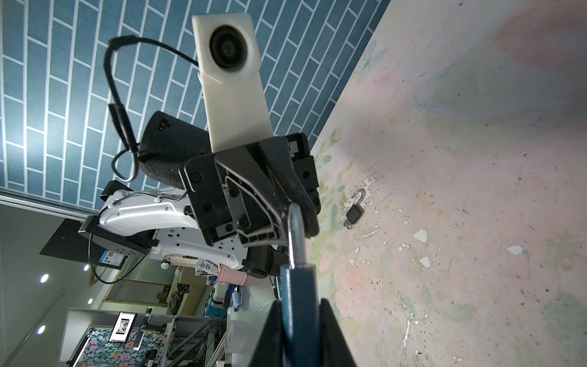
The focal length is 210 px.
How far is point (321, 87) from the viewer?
0.69m

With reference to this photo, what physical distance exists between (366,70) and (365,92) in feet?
0.24

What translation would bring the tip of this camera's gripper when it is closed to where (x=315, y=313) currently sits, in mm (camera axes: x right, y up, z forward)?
(7, 12, -25)

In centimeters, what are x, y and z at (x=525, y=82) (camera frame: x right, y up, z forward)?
(27.7, 12.7, 25.3)

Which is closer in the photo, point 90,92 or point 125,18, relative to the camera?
point 125,18

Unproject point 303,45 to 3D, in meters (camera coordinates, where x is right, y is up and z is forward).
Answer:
(0.015, 0.412, 0.619)

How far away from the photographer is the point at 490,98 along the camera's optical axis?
280mm

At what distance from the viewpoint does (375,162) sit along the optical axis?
1.416 feet

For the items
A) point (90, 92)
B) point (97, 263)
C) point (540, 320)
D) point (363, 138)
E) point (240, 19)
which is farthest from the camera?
point (90, 92)

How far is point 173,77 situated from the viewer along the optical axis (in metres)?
0.58

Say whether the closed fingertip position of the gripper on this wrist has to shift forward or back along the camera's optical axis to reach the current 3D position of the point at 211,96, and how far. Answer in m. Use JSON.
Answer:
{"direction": "forward", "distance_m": 0.026}

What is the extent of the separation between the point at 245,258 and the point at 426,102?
47.5 cm

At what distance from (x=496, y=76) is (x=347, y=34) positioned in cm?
47.9

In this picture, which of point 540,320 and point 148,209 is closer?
point 540,320

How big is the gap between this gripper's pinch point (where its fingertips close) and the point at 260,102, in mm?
113

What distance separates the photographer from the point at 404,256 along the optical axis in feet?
1.04

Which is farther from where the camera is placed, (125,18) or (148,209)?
(125,18)

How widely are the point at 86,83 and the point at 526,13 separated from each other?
2.953ft

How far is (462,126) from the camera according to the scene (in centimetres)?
30.1

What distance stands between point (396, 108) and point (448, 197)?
21.7cm

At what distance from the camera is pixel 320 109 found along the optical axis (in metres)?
0.72

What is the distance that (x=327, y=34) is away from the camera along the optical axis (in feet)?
2.04

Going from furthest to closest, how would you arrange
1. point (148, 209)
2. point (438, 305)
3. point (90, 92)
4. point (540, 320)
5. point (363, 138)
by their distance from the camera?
point (90, 92) → point (363, 138) → point (148, 209) → point (438, 305) → point (540, 320)

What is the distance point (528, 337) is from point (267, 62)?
2.358 ft

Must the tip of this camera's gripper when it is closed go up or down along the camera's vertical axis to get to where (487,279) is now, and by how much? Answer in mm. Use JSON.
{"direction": "down", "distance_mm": 39}

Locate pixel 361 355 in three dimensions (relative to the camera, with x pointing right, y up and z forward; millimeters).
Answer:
(99, -242, 328)

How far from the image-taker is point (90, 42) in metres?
0.51
